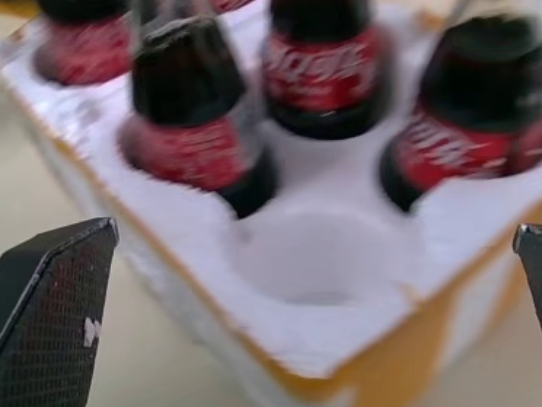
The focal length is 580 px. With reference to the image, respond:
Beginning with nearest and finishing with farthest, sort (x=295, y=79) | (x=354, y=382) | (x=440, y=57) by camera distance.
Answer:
1. (x=354, y=382)
2. (x=440, y=57)
3. (x=295, y=79)

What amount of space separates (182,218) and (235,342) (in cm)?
4.6

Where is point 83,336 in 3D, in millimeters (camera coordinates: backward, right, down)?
(-82, -27, 19)

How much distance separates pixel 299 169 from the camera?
0.796 ft

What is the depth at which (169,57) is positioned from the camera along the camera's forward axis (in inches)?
7.68

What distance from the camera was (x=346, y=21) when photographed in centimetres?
23.0

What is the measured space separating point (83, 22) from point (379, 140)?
0.141m

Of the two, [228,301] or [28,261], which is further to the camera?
[228,301]

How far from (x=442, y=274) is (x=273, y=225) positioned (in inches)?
2.93

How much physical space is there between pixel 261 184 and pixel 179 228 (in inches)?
2.01

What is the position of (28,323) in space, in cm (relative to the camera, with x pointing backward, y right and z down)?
(-6.4, -2.8, 1.4)

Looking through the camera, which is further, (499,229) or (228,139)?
(228,139)

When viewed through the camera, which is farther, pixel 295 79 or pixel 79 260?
pixel 295 79

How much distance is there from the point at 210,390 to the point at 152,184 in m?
0.098

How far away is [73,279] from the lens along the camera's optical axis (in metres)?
0.078

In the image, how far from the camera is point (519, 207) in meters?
0.186

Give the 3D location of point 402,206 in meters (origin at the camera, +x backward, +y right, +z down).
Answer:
(-0.219, 0.049, 0.001)

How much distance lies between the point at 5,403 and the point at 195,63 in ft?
0.505

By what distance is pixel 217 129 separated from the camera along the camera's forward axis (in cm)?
21.0

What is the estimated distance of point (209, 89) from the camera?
201 millimetres

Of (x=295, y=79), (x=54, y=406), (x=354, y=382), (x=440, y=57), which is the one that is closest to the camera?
(x=54, y=406)

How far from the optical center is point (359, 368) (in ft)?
0.514

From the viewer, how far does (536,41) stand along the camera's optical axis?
0.177 m
